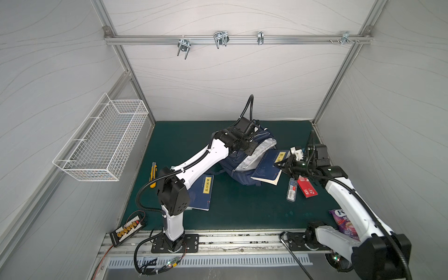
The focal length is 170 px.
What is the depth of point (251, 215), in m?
0.837
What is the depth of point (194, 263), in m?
0.711
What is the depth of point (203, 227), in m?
0.792
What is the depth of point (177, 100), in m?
1.123
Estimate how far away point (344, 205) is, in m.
0.499
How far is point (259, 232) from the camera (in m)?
0.789
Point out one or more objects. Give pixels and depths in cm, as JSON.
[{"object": "green mat", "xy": [165, 137], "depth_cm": 115.9}]
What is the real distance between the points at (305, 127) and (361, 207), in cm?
83.6
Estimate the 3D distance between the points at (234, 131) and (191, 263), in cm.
57.9
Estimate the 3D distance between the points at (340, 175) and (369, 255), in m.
0.218
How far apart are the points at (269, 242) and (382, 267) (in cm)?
44.9
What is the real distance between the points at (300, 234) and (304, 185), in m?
0.237
